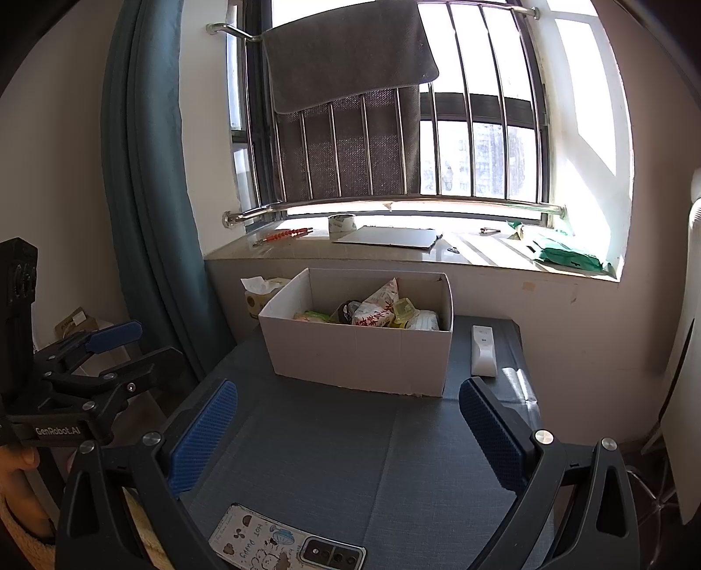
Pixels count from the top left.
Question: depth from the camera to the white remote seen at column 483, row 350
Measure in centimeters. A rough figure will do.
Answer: 42

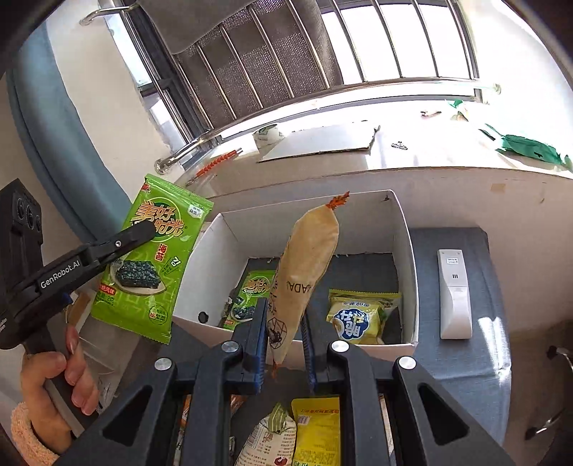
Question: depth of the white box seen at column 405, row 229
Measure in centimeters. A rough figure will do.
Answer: 21

